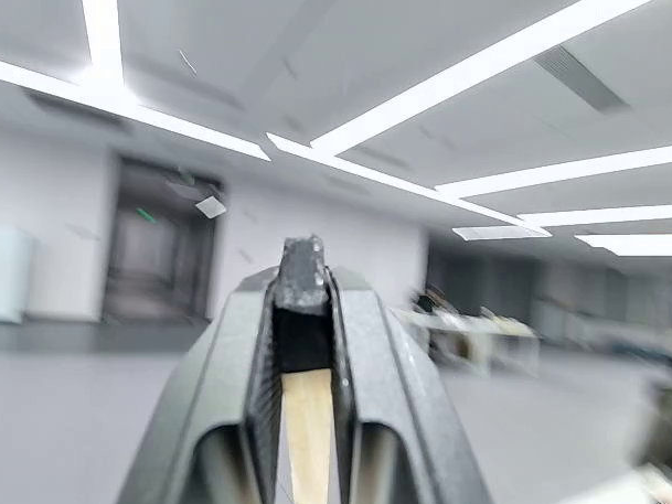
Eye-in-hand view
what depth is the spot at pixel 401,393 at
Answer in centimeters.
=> 5.5 cm.
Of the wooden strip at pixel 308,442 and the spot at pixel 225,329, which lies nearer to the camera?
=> The spot at pixel 225,329.
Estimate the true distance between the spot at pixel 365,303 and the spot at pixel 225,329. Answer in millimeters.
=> 29 mm.
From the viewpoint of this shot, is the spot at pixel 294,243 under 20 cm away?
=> Yes.
